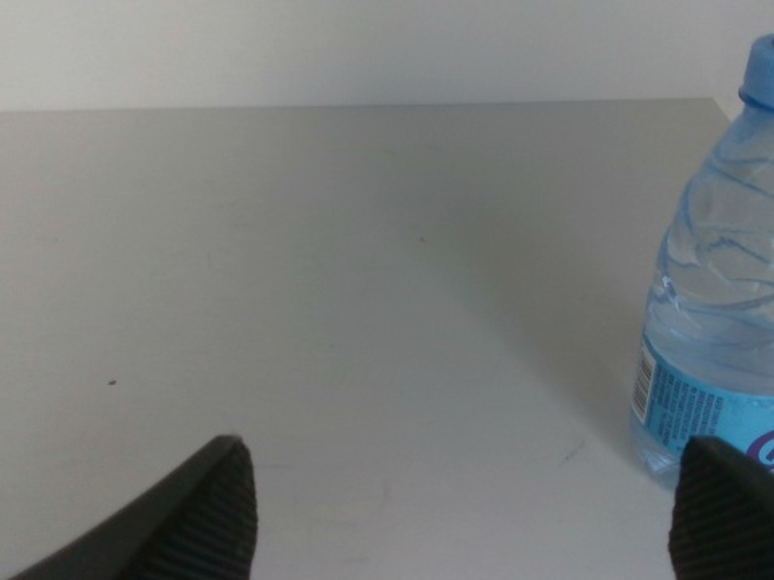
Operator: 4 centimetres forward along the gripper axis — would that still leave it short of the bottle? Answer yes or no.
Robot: yes
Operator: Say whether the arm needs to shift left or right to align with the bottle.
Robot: right
